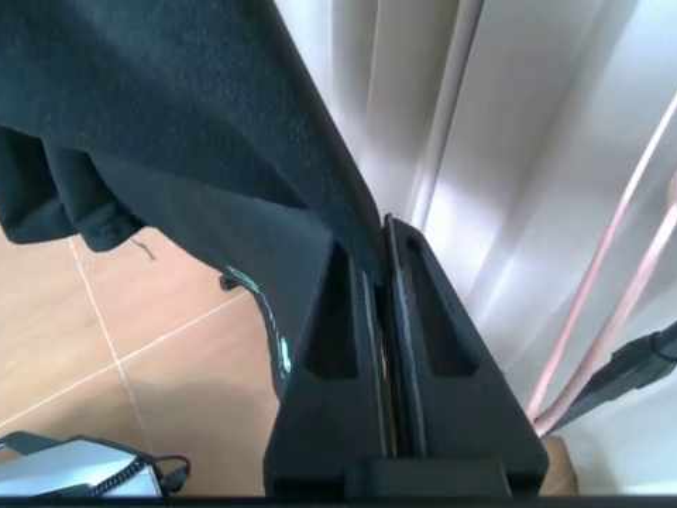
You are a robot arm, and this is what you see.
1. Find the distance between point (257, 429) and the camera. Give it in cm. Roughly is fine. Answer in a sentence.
The camera sees point (257, 429) at a depth of 113 centimeters.
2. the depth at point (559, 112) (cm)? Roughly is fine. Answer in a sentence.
Looking through the camera, point (559, 112) is about 66 centimeters away.
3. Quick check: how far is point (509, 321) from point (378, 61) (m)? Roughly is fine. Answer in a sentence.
The estimated distance from point (378, 61) to point (509, 321) is 0.61 meters.
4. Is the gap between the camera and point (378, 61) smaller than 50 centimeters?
no
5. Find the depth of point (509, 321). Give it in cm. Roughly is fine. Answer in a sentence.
The estimated depth of point (509, 321) from the camera is 100 centimeters.
